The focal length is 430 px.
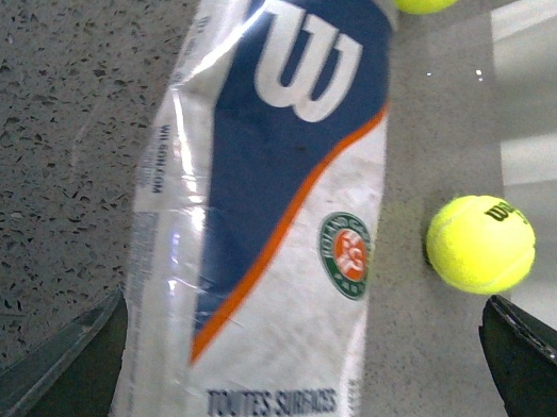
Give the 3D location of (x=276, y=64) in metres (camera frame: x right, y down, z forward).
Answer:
(-0.001, -0.040, 0.118)

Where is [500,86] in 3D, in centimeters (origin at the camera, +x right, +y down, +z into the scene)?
(24.7, -13.6, 47.9)

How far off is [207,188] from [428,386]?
10.27 inches

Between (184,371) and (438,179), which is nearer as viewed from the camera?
(184,371)

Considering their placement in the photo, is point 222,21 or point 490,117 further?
point 490,117

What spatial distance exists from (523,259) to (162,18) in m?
0.252

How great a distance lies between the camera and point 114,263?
5.58 inches

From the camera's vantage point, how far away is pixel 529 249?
10.85 inches

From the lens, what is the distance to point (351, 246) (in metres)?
0.138

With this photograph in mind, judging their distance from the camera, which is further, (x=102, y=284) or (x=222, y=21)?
(x=102, y=284)

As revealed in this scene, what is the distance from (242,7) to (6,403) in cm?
10.6

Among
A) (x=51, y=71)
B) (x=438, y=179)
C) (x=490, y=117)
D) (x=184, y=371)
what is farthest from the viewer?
(x=490, y=117)

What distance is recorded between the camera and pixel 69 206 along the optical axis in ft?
0.437

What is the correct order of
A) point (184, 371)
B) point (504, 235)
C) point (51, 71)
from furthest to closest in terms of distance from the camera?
1. point (504, 235)
2. point (51, 71)
3. point (184, 371)

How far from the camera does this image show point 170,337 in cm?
10.1

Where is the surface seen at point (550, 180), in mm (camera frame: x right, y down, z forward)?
(267, -28, 424)

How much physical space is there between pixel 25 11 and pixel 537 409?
0.169m

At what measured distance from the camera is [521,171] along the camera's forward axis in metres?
0.446

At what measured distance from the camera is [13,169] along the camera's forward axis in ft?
0.401

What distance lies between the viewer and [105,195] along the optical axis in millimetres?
142

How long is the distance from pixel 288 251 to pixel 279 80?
4.8 centimetres

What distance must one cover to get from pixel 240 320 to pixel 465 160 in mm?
333

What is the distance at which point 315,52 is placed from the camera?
0.125 m
